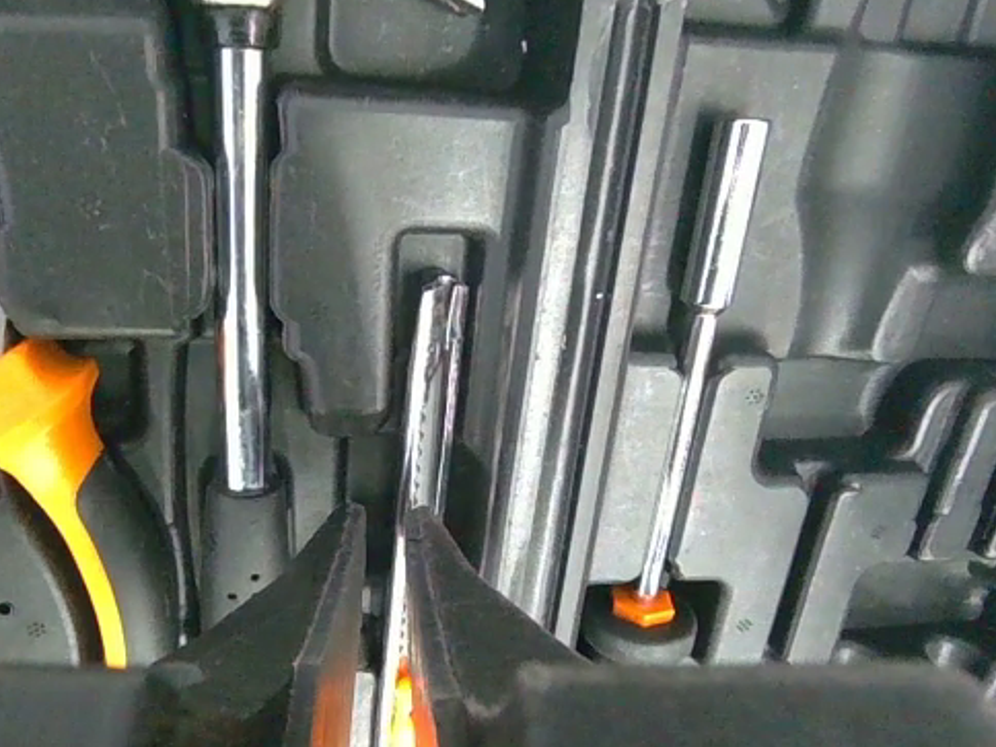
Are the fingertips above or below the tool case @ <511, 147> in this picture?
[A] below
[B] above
[A]
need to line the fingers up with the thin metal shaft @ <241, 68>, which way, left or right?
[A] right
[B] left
[B]
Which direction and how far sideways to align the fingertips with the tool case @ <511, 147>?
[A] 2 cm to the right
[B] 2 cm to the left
[A]
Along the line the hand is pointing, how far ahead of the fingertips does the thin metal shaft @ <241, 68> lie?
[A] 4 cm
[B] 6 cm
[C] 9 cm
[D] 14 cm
[A]
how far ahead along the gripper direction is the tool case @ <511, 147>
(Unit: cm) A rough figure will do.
3 cm
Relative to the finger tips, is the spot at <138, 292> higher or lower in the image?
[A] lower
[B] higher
[B]
